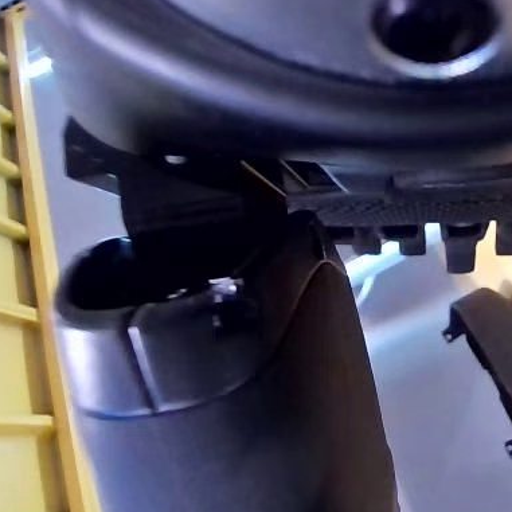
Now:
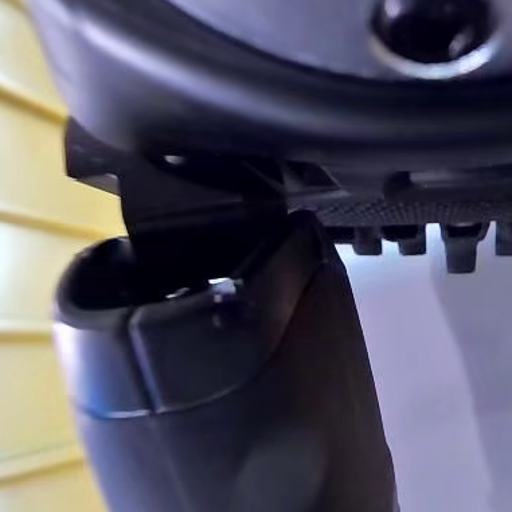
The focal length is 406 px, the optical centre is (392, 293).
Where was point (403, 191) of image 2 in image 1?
on the gripper
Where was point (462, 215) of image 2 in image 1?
on the gripper
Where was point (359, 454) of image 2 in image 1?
on the gripper
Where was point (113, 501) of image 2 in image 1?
on the gripper
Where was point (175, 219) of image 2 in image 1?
on the gripper
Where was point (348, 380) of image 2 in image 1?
on the gripper
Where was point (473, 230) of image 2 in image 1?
on the gripper
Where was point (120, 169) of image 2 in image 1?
on the gripper
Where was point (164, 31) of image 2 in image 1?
on the gripper
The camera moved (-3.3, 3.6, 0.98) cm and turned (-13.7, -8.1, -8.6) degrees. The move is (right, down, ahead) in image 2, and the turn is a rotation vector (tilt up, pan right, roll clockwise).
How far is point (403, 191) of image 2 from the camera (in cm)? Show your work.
Match in image 1: it moves with the camera, so can't triangulate
Estimated depth ≈ 7.2 cm
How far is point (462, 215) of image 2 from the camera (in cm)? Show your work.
Match in image 1: it moves with the camera, so can't triangulate
Estimated depth ≈ 8.6 cm
